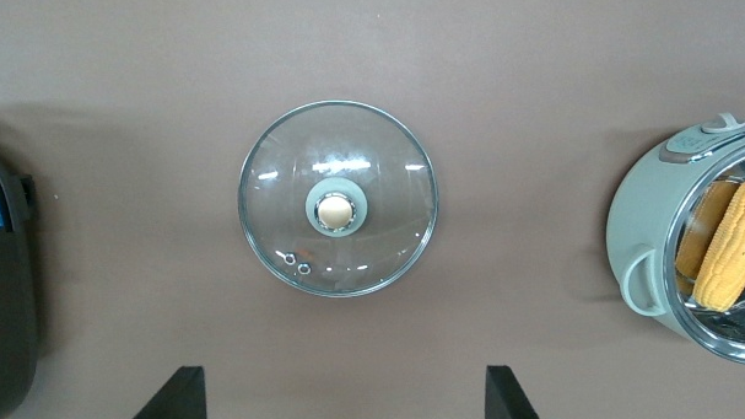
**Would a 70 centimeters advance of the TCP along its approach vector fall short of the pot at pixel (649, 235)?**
no

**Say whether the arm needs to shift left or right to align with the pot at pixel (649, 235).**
To line up with the pot at pixel (649, 235), the gripper must shift right.

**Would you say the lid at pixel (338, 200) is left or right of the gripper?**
In the photo, the lid at pixel (338, 200) is found to the left of the gripper.

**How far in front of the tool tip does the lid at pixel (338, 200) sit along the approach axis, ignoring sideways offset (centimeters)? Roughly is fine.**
The lid at pixel (338, 200) lies ahead of the gripper tips, along the gripper axis, by 36 centimeters.

